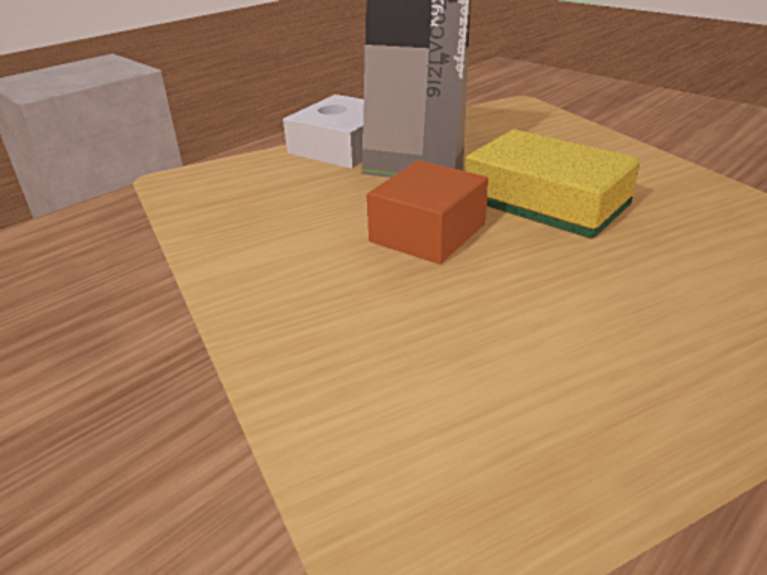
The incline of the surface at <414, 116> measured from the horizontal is 78°.
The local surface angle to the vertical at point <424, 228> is 0°.
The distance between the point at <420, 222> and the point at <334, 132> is 0.153 metres.
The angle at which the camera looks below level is 34°.
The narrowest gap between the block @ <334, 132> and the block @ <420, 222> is 0.082 metres.
